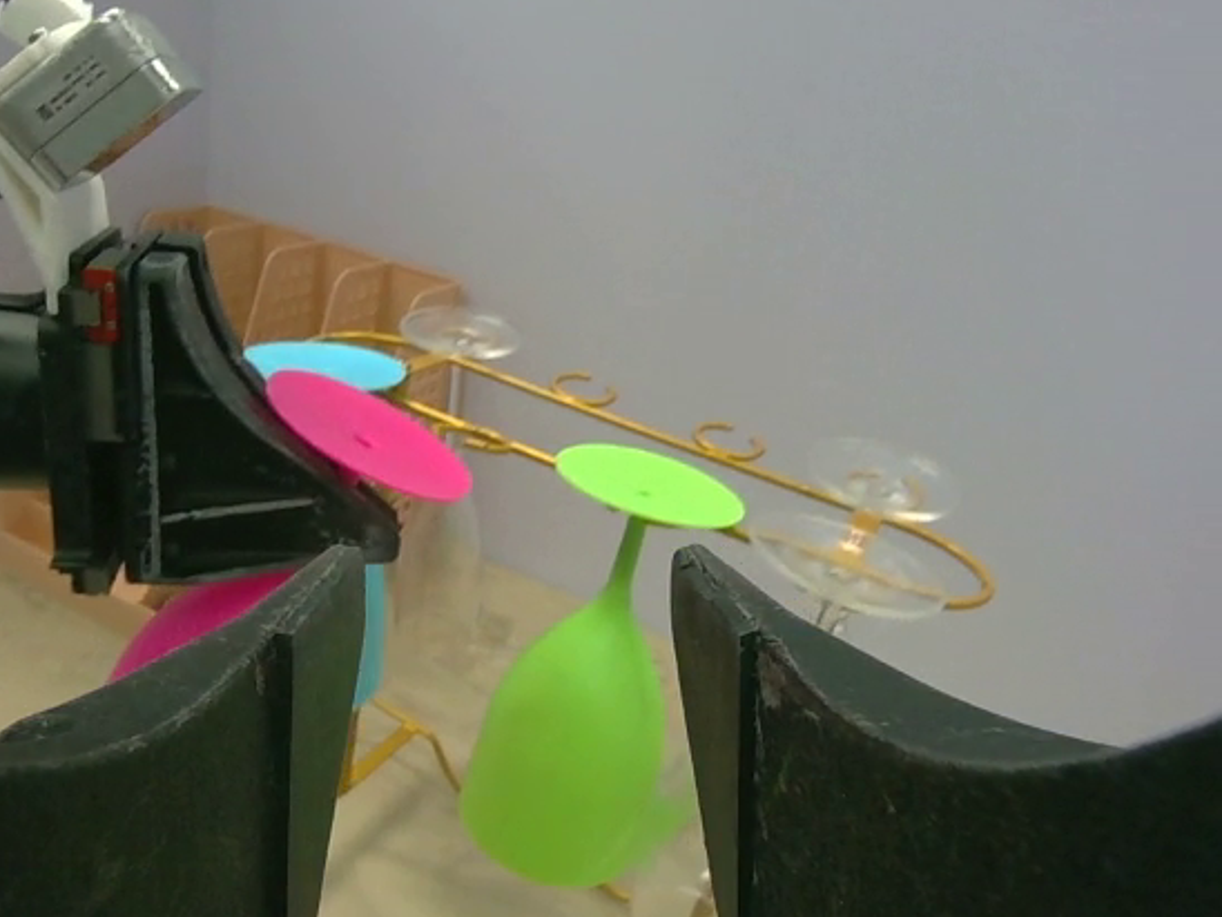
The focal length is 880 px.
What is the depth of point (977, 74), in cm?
60.6
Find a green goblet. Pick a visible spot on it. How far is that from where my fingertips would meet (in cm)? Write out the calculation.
Where the fingertips would meet: pixel (516, 562), depth ≈ 15.0 cm
Green goblet: pixel (565, 804), depth ≈ 34.7 cm
Ahead = object depth - fingertip depth = 34.7 - 15.0 = 19.7 cm
Right of the fingertips ≈ 1.8 cm
Down from the fingertips ≈ 11.7 cm
Total distance = √(ahead² + right² + down²) = √(19.7² + 1.8² + 11.7²) = 23.0 cm
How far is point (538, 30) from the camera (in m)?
0.737
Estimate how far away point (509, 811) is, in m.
0.357
